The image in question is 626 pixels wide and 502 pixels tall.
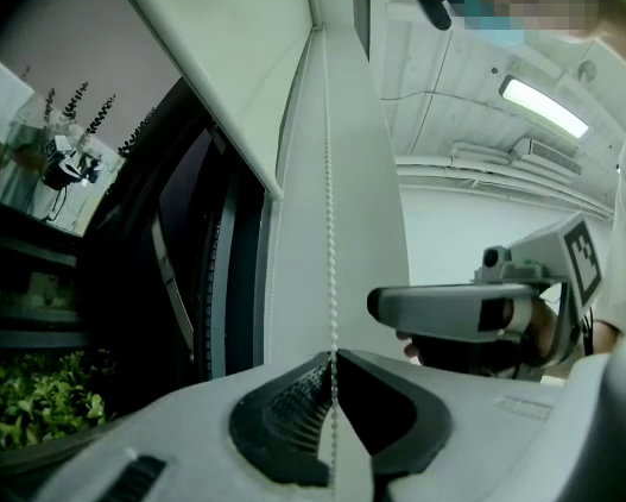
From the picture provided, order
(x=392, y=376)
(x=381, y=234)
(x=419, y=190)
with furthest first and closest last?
(x=419, y=190) > (x=381, y=234) > (x=392, y=376)

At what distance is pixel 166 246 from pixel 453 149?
2.182 meters

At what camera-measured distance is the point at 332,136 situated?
337 millimetres

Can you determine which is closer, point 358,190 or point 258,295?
point 258,295

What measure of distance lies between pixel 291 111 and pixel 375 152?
0.234m

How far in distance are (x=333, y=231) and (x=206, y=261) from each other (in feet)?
0.633

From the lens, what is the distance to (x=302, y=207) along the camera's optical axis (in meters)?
0.305

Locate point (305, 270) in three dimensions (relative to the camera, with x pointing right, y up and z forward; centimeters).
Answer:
(-1.1, -3.0, 27.5)

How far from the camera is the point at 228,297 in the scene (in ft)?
0.812

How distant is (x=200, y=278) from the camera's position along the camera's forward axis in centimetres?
22.4

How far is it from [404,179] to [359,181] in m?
1.877

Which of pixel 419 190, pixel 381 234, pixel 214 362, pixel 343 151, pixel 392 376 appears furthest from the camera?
pixel 419 190

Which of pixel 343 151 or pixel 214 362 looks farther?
pixel 343 151

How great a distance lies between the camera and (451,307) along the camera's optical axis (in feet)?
0.268

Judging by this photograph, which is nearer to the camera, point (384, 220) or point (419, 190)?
point (384, 220)

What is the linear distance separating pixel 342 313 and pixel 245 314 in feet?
0.460

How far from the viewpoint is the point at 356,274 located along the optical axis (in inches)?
10.25

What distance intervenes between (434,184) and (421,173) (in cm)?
34.4

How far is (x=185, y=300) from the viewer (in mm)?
248

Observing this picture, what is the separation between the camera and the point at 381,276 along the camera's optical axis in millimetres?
252

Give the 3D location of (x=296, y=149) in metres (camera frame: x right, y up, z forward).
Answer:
(-0.035, 0.206, 0.342)

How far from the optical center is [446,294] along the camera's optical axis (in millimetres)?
85

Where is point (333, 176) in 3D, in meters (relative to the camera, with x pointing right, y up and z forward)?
(0.035, 0.134, 0.311)
